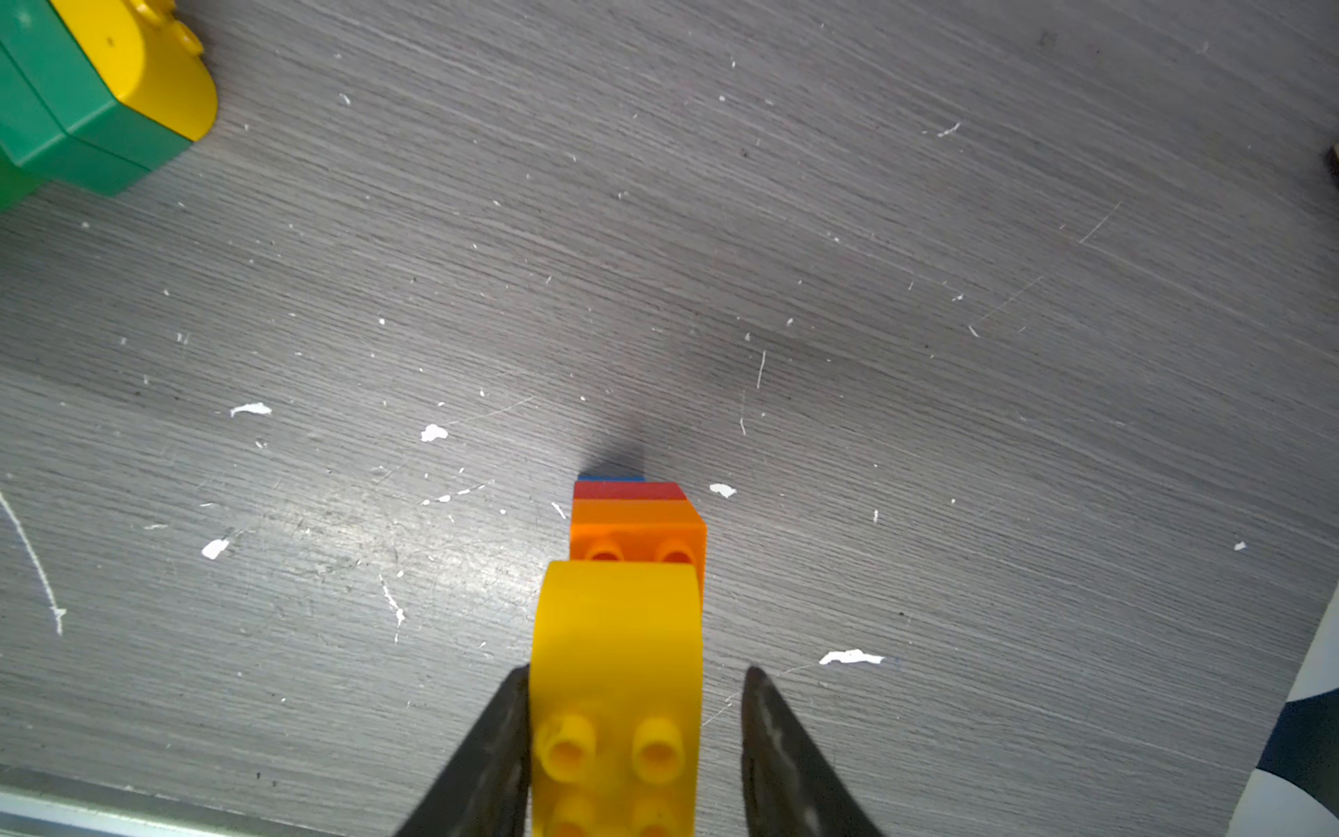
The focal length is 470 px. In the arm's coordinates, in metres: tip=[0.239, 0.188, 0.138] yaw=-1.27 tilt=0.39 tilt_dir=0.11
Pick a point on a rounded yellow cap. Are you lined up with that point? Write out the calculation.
Rounded yellow cap: at (616, 637)
Where the gripper would land: (649, 689)
Offset right in the picture ≈ -0.007 m
Offset up in the picture ≈ 0.018 m
Picture right, in the arm's axes = (cos(yaw), sin(yaw)) = (cos(-1.27), sin(-1.27)) = (0.296, -0.955)
Picture up, in the arm's axes = (-sin(yaw), cos(yaw)) = (0.955, 0.296)
Move = offset right * picture right + offset up * picture up = -0.007 * (0.296, -0.955) + 0.018 * (0.955, 0.296) = (0.015, 0.012) m
New position = tip + move = (0.239, 0.188) + (0.015, 0.012) = (0.254, 0.200) m
Distance to move = sqrt(0.015^2 + 0.012^2) = 0.019 m
Lined up (within 0.02 m)? 0.019 < 0.02, so yes
